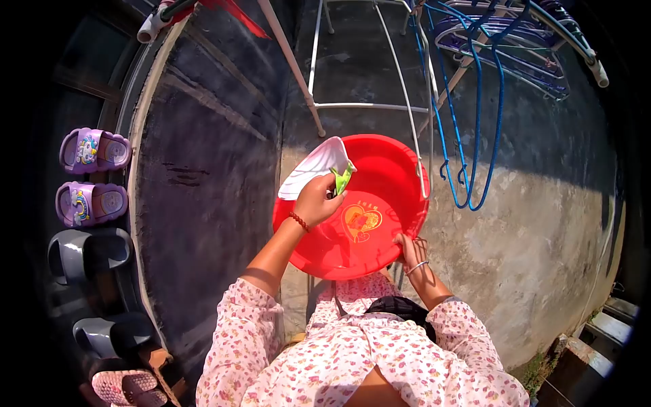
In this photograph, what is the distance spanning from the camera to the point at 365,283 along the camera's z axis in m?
0.703

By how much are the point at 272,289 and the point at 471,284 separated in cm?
158.4

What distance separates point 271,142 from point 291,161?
22.7 centimetres

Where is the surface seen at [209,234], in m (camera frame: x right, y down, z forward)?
(-0.467, 0.110, 0.640)

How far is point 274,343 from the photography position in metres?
0.347

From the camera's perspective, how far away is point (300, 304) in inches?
56.24

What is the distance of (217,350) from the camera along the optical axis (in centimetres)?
19.9

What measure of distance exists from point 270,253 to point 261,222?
2.659 feet

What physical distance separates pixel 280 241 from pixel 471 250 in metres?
1.457

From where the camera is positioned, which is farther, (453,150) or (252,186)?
(453,150)

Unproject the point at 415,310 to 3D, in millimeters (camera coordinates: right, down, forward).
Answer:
(178, 252, 427)

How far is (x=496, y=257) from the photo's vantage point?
128.0 cm

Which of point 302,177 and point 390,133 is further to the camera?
point 390,133

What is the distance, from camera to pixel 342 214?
84.2cm

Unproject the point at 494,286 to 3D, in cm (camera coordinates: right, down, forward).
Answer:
(128.8, 69.1, 129.5)

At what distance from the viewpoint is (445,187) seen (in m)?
1.336

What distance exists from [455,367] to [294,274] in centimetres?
132.6

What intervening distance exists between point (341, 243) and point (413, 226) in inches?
13.93

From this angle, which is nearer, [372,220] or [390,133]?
[372,220]

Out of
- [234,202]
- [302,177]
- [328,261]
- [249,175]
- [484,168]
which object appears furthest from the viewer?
[484,168]

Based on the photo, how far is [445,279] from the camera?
4.344 feet

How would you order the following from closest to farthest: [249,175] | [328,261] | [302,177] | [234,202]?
[302,177] < [328,261] < [234,202] < [249,175]

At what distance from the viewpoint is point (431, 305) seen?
1.219 ft
